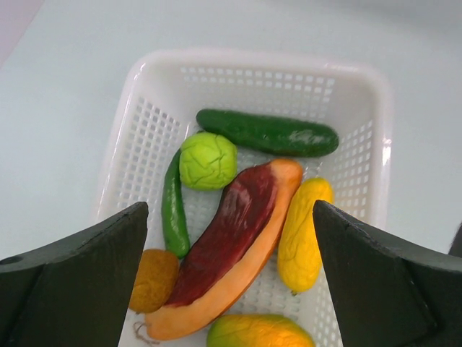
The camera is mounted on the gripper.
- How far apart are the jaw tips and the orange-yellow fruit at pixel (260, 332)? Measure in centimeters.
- Approx. 17.7 cm.
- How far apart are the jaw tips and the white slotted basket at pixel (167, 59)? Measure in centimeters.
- Approx. 20.8 cm.
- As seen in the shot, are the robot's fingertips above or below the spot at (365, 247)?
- Above.
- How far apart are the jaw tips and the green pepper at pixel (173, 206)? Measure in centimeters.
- Approx. 19.3 cm.
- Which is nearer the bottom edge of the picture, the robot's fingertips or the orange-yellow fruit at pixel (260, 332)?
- The orange-yellow fruit at pixel (260, 332).
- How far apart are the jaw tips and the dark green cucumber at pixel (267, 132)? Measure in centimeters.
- Approx. 18.1 cm.
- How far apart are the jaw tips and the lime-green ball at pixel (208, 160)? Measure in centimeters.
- Approx. 15.3 cm.
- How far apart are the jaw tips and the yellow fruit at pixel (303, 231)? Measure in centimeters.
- Approx. 15.4 cm.
